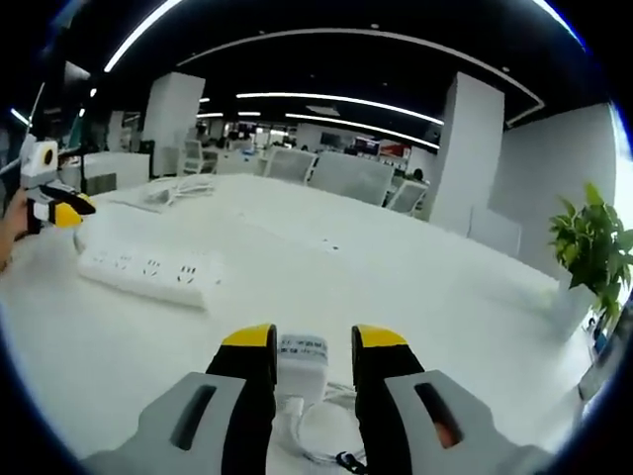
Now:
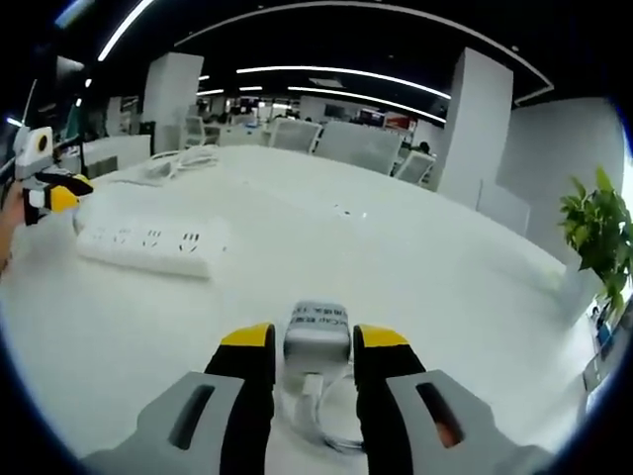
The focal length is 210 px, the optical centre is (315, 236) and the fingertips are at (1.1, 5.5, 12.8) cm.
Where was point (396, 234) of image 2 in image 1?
[383, 267]
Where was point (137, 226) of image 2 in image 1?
[138, 254]
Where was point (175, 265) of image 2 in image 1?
[173, 294]
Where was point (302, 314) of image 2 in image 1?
[286, 345]
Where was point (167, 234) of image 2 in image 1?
[166, 265]
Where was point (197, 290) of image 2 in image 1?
[193, 319]
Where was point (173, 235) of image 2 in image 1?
[172, 266]
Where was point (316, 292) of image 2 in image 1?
[302, 324]
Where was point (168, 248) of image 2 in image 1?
[167, 278]
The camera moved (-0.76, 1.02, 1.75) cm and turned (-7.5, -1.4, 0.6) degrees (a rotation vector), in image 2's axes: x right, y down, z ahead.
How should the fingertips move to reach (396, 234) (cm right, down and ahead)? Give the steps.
Match in image 1: (383, 267)
Lens distortion: small
Corrected for the turn = (383, 267) rotated by (7.5, 1.4, -0.6) degrees = (388, 239)
Disparity in x = 388 - 396 = -8 px, too small to triangulate
Depth by eye ≈ 34.4 cm
Right of the camera ≈ 14.0 cm
Down from the camera ≈ -0.5 cm
From the fingertips = (right, down, depth) - fingertips = (14.0, -0.5, 34.4) - (1.1, 5.5, 12.8) = (12.9, -6.0, 21.6) cm
Between the fingers? no
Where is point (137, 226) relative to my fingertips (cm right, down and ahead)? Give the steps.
Match in image 1: (138, 254)
Lens distortion: too large to triangulate
Depth by eye ≈ 17.3 cm
Right of the camera ≈ -19.9 cm
Down from the camera ≈ -1.2 cm
From the fingertips = (right, down, depth) - fingertips = (-19.9, -1.2, 17.3) - (1.1, 5.5, 12.8) = (-21.0, -6.7, 4.5) cm
Between the fingers? no
